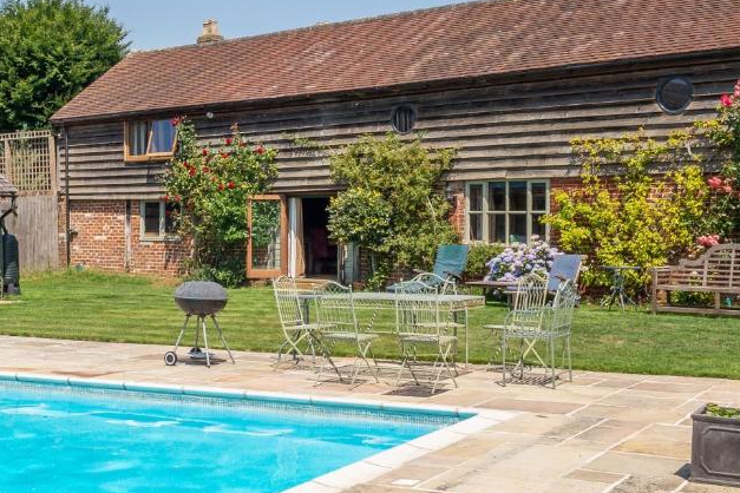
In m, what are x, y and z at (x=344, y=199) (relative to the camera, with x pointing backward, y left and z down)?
(-20.58, 0.50, -0.90)

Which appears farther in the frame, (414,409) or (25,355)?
(25,355)

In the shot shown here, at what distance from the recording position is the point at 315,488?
21.6 feet

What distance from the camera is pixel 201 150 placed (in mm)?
23339

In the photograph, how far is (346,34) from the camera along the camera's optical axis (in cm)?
2436

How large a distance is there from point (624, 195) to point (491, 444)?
11179 mm

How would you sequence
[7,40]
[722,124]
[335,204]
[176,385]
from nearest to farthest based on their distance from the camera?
[176,385] → [722,124] → [335,204] → [7,40]

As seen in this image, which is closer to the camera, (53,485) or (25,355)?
(53,485)

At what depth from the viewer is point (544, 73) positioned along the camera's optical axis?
61.4 ft

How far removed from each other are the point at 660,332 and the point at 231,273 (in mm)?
11130

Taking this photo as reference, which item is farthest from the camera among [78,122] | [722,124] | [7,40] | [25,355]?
[7,40]

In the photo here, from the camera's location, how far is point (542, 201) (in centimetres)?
1927

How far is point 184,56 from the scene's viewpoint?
89.0ft

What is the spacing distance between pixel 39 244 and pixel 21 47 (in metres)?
8.78

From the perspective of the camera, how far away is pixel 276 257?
894 inches

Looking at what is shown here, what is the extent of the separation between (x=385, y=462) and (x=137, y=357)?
18.8ft

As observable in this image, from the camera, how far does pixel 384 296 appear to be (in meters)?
10.7

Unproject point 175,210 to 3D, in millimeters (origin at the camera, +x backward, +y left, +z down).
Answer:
(-24163, 4457, -820)

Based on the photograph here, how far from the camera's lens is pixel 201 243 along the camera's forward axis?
23.6 metres

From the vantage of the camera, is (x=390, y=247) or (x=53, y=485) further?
(x=390, y=247)

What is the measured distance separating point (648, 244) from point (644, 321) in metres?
2.63

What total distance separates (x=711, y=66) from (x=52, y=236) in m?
16.2

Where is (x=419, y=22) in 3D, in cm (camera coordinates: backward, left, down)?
(-2340, -108, -491)
